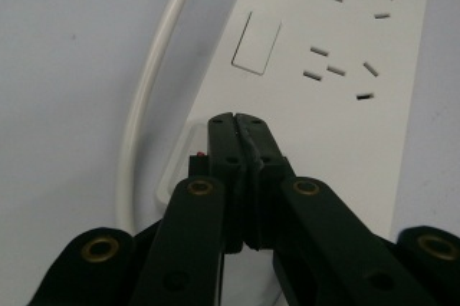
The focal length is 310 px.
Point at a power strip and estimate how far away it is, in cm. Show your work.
Pixel: (312, 66)
Endpoints: (207, 71), (409, 101)
Apparent size = sqrt((409 - 207)**2 + (101 - 71)**2) = 204 px
Actual size ~ 8.4 cm
Depth = focal length * actual size / apparent size = 310 * 8.4 / 204 = 12.8 cm
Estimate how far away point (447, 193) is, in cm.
14.2
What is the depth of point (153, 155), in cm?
13.8
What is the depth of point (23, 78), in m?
0.15
